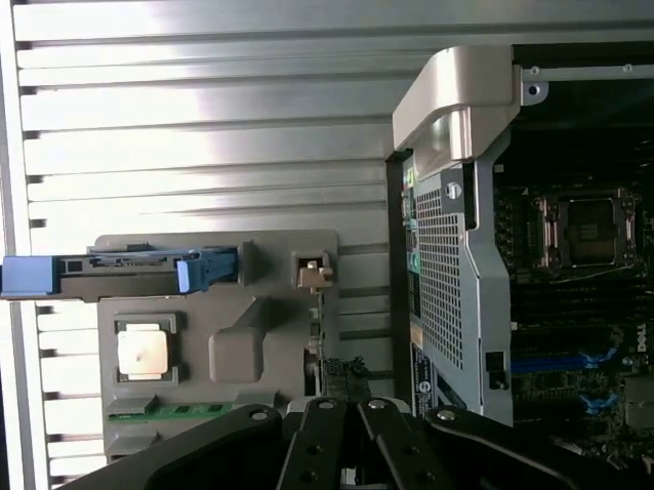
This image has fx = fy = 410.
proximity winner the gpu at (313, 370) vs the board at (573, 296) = The gpu.
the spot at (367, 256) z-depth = 38 centimetres.
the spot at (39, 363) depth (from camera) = 37 centimetres.
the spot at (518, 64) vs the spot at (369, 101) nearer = The spot at (518, 64).
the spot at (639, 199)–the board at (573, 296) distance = 11 centimetres.
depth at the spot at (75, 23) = 37 centimetres.
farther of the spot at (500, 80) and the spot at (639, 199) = The spot at (639, 199).
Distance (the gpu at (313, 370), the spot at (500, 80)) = 22 centimetres.
